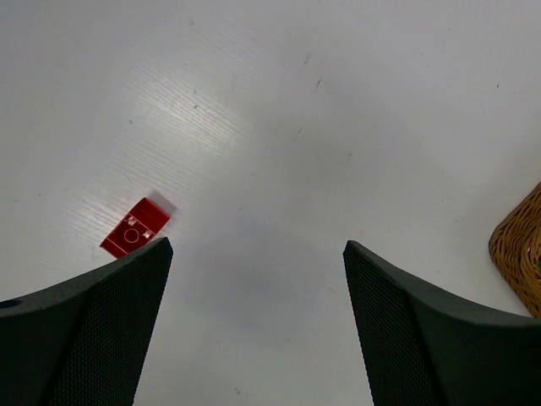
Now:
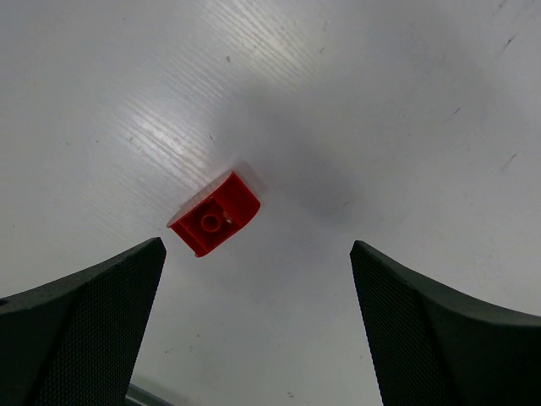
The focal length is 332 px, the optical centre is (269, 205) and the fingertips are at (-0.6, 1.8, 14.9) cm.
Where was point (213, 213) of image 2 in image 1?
[133, 227]
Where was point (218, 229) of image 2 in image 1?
[138, 240]
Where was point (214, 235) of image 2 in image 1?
[134, 244]
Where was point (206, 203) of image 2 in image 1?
[127, 221]
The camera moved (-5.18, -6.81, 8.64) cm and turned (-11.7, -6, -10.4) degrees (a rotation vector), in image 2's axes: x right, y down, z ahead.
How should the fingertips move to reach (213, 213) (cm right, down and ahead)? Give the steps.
Same point in image 1: (133, 227)
Lens distortion: small
Without the rotation = (133, 227) rotated by (11.7, 6, 10.4) degrees = (175, 138)
Parallax in y = 138 − 213 = -75 px
Pixels from centre = 138 − 205 = -67 px
Depth = (focal length × move down − pixels from centre × move ahead) / parallax = (332 × (-6.81) − (-67) × 8.64) / (-75) = (-2260.92 − (-578.88)) / (-75) = -1682.04 / (-75) = 22.4 cm
Right of the camera = (x − centre x) × depth / focal length = (213 − 269) × 22.4 / 332 = -3.8 cm
Down from the camera = (y − centre y) × depth / focal length = (213 − 205) × 22.4 / 332 = 0.5 cm
From the fingertips = (right, down, depth) − fingertips = (-3.8, 0.5, 22.4) − (-0.6, 1.8, 14.9) = (-3.2, -1.3, 7.5) cm
Between the fingers? no
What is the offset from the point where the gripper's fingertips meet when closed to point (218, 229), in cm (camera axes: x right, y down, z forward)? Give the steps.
Same point in image 1: (138, 240)
Lens distortion: small
Without the rotation = (138, 240) rotated by (11.7, 6, 10.4) degrees = (178, 152)
Parallax in y = 152 − 229 = -77 px
Pixels from centre = 152 − 205 = -53 px
Depth = (focal length × move down − pixels from centre × move ahead) / parallax = (332 × (-6.81) − (-53) × 8.64) / (-77) = (-2260.92 − (-457.92)) / (-77) = -1803 / (-77) = 23.4 cm
Right of the camera = (x − centre x) × depth / focal length = (218 − 269) × 23.4 / 332 = -3.6 cm
Down from the camera = (y − centre y) × depth / focal length = (229 − 205) × 23.4 / 332 = 1.7 cm
From the fingertips = (right, down, depth) − fingertips = (-3.6, 1.7, 23.4) − (-0.6, 1.8, 14.9) = (-3.0, -0.1, 8.5) cm
Between the fingers? no
